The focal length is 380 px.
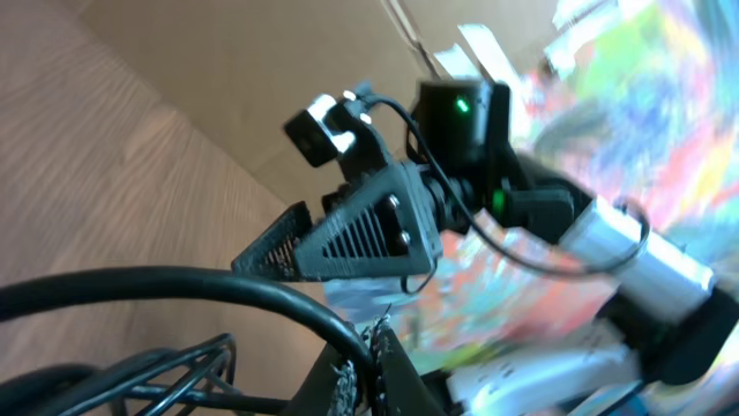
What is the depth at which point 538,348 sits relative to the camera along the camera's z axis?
438 mm

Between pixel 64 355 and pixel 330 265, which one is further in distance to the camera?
pixel 64 355

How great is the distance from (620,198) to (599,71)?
0.495m

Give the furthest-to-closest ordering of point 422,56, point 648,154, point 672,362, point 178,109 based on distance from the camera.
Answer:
point 648,154, point 422,56, point 178,109, point 672,362

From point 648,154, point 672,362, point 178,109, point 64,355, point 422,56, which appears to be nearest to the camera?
point 64,355

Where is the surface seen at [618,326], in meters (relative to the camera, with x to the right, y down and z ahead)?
(0.277, 0.132, 0.416)

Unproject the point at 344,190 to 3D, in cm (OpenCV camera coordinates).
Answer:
(-1.8, -1.3, 26.2)

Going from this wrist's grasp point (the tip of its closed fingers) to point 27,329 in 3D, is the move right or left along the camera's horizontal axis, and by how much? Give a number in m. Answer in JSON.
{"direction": "left", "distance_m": 0.246}

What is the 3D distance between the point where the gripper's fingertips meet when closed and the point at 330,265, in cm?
9.9

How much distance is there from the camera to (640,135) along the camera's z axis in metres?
1.062

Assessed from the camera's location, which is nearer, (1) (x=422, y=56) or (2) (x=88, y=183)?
(2) (x=88, y=183)

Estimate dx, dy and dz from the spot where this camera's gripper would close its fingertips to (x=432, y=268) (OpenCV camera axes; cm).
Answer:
(3.6, 0.0, 11.7)

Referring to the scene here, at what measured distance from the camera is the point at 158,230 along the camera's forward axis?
0.446 metres

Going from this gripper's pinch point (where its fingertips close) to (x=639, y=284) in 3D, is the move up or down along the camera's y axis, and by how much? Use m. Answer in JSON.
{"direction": "down", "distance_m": 0.042}

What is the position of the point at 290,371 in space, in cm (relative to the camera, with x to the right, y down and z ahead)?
(-10.6, 21.4, 49.2)

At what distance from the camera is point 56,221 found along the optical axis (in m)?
0.338

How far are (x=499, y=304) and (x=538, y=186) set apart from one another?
116.5 cm

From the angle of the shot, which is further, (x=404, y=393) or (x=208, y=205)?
(x=208, y=205)

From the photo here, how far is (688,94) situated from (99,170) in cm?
134.5

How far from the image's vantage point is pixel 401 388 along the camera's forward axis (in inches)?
2.43

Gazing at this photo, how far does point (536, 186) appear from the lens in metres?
0.302

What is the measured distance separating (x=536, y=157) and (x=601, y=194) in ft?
1.079

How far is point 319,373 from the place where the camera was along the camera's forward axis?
0.218 ft

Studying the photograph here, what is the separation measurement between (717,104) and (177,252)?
4.654ft

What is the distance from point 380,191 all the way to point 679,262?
347 mm

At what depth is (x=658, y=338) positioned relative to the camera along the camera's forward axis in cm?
38.4

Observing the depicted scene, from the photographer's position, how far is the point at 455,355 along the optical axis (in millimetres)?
1461
